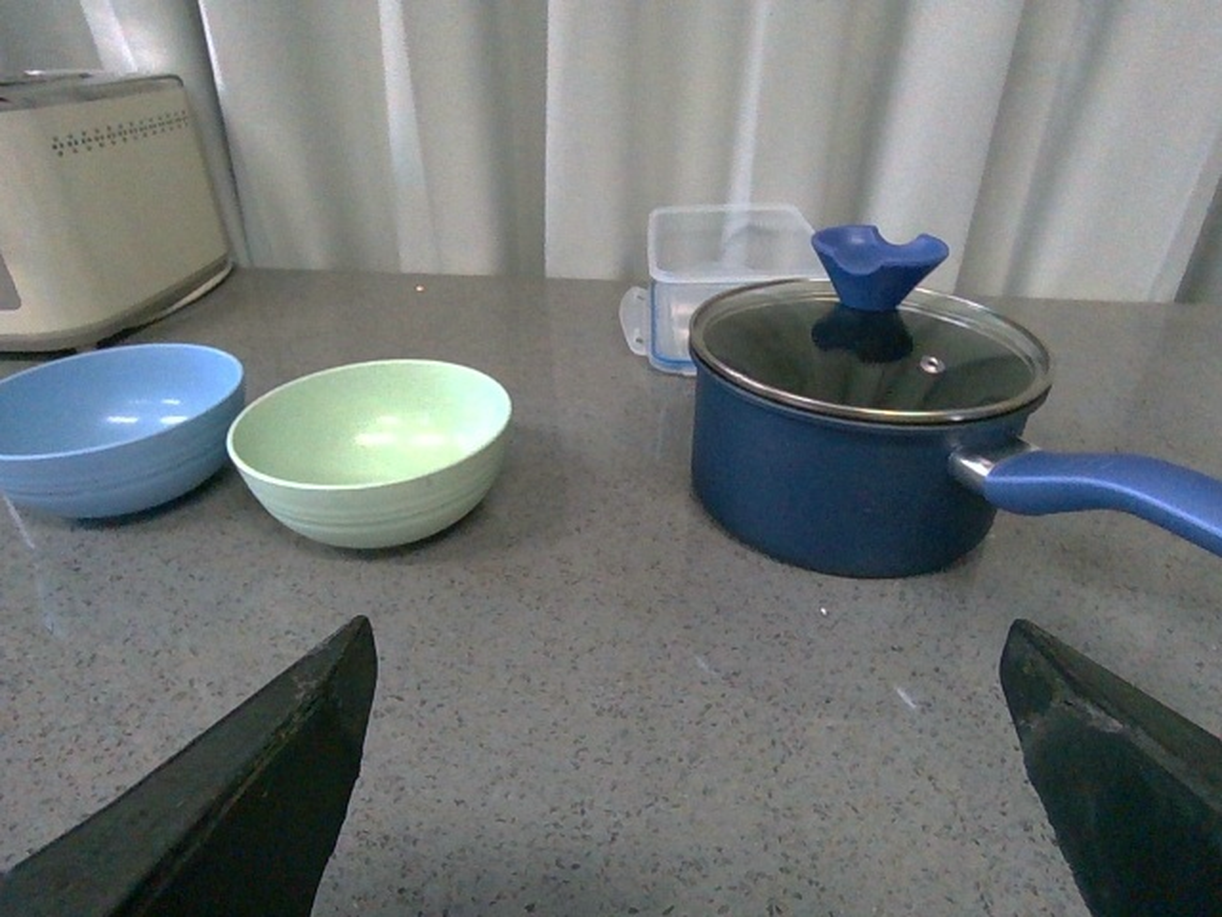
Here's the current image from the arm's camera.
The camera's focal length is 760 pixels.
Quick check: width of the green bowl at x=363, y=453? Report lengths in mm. approximately 123 mm
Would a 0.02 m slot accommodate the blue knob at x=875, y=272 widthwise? no
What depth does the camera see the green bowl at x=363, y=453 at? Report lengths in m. approximately 0.421 m
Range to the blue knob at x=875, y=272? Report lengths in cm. approximately 33.3 cm
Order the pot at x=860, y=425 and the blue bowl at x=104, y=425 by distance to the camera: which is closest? the pot
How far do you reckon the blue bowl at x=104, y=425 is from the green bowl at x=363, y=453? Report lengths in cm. approximately 16.0 cm
